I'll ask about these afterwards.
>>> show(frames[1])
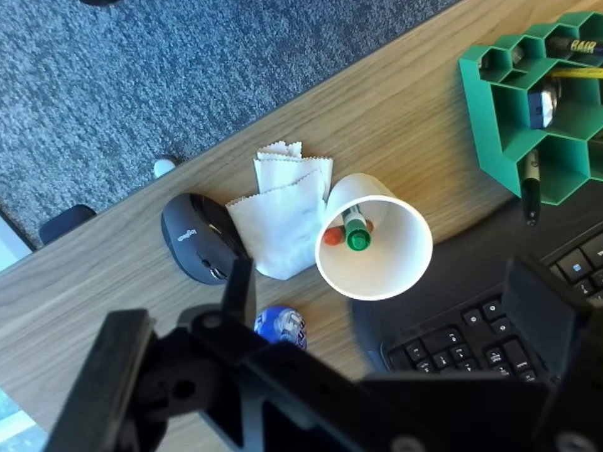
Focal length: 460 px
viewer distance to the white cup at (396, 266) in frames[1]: 38cm.
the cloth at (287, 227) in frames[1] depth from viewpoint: 45cm.
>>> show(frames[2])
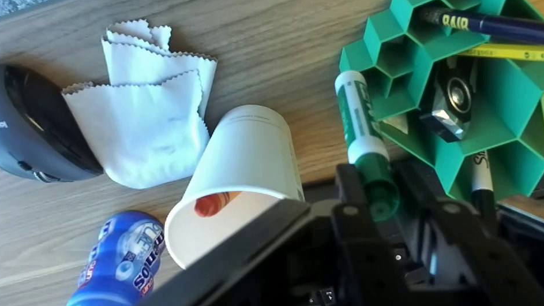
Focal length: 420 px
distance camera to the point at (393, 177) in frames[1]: 44cm.
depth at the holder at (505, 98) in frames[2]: 23cm.
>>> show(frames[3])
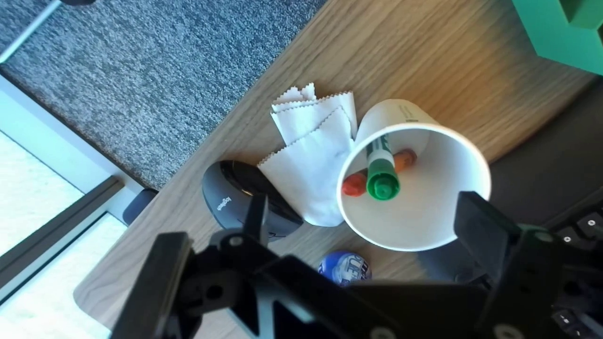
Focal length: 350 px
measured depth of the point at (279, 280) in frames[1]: 48cm.
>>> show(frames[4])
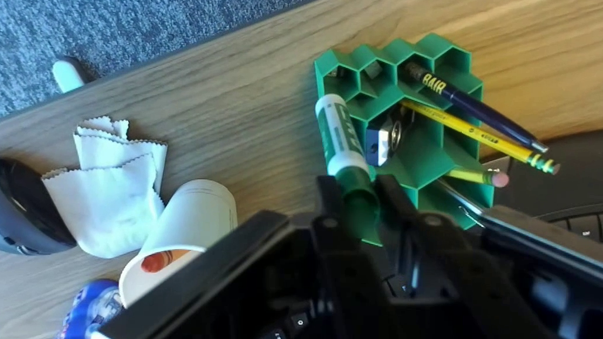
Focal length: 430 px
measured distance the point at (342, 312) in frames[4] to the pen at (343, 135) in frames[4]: 12cm.
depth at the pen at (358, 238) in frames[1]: 33cm.
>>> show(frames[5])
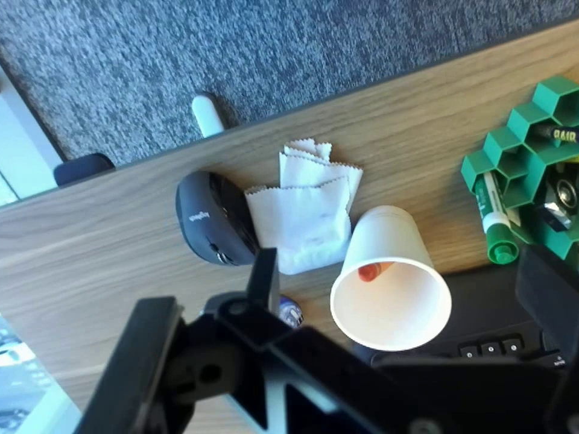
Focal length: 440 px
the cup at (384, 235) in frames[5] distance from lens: 34cm.
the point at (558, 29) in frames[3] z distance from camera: 20cm.
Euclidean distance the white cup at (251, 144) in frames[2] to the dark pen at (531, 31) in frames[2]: 16cm.
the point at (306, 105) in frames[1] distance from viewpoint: 42cm.
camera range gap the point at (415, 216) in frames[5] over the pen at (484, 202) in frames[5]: 8cm.
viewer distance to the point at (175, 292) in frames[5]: 49cm.
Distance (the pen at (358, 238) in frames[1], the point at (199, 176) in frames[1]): 19cm.
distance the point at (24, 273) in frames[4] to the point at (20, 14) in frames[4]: 84cm.
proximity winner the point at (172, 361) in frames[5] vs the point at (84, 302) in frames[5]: The point at (172, 361) in frames[5].
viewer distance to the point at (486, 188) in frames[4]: 30cm.
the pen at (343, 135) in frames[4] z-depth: 19cm.
